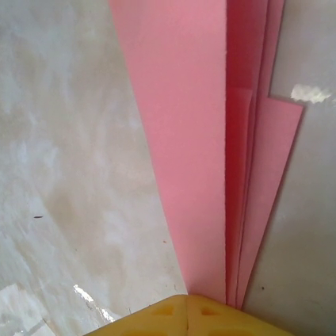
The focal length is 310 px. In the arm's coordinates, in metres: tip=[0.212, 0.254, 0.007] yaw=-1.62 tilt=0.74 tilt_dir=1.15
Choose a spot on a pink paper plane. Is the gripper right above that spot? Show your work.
Pink paper plane: pixel (196, 143)
Where the gripper would land: (192, 309)
Gap right in the picture ≈ 0.004 m
Gap up in the picture ≈ 0.049 m
Picture right, in the arm's axes = (cos(yaw), sin(yaw)) = (cos(-1.62), sin(-1.62)) = (-0.049, -0.999)
Picture up, in the arm's axes = (-sin(yaw), cos(yaw)) = (0.999, -0.049)
Move = gap right · picture right + gap up · picture up = 0.004 · (-0.049, -0.999) + 0.049 · (0.999, -0.049) = (0.049, -0.006) m
Target = tip + move = (0.212, 0.254) + (0.049, -0.006) = (0.261, 0.248) m
Length of the move = √(0.049² + (-0.006)²) = 0.049 m
Lined up (within 0.02 m)? 0.049 ≥ 0.02, so no
